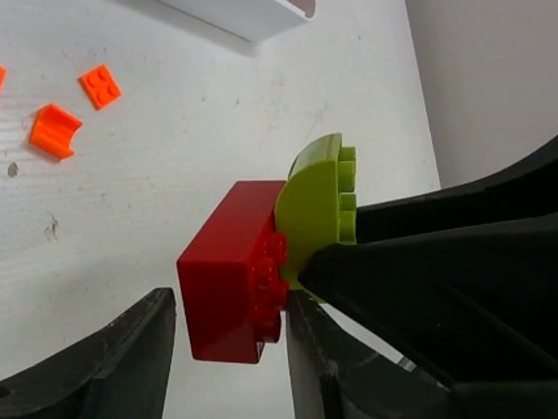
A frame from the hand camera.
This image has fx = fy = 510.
Q: Less than 480 millimetres from the camera: is that where the point at x=167, y=183 is?
1: Yes 2: No
A: 1
Q: please estimate depth for the point at x=524, y=77
1: 321 millimetres 2: 637 millimetres
A: 2
Q: Which is at less depth: the point at x=22, y=245 or the point at x=93, y=190?
1: the point at x=22, y=245 2: the point at x=93, y=190
A: 1
Q: Assess if the point at x=216, y=398 is at a larger distance from the camera than the point at x=228, y=105.
1: Yes 2: No
A: 2
Q: What's the distance from my viewpoint to the point at x=165, y=262?
1: 252 millimetres 2: 1527 millimetres 3: 838 millimetres 4: 459 millimetres
A: 1
